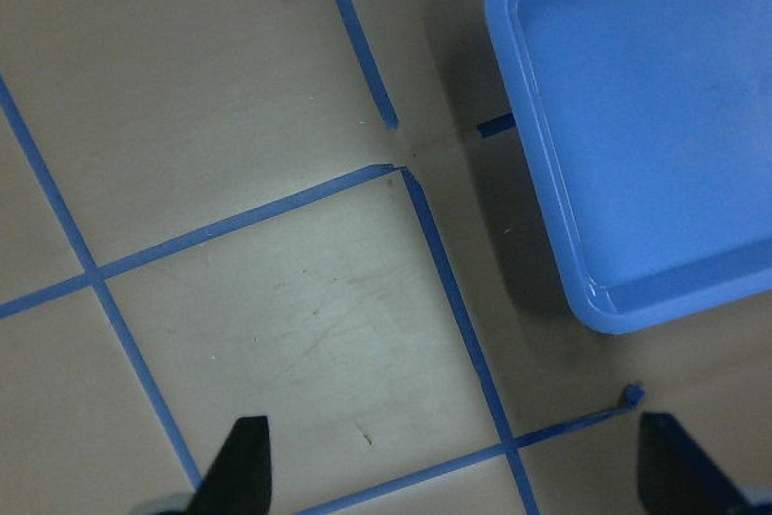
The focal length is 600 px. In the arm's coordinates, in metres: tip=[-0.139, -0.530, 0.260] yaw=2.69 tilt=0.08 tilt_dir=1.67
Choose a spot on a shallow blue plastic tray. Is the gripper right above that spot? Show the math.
Shallow blue plastic tray: at (656, 27)
Spot straight below the gripper: (413, 214)
Gap right in the picture ≈ 0.167 m
Gap up in the picture ≈ 0.125 m
Picture right, in the arm's axes = (cos(yaw), sin(yaw)) = (cos(2.69), sin(2.69)) = (-0.900, 0.436)
Picture up, in the arm's axes = (-sin(yaw), cos(yaw)) = (-0.436, -0.900)
Move = gap right × picture right + gap up × picture up = 0.167 × (-0.900, 0.436) + 0.125 × (-0.436, -0.900) = (-0.205, -0.040) m
Goal = tip + move = (-0.139, -0.530) + (-0.205, -0.040) = (-0.344, -0.570) m
Distance to move = √((-0.205)² + (-0.040)²) = 0.209 m
Lined up (within 0.02 m)? 0.209 ≥ 0.02, so no
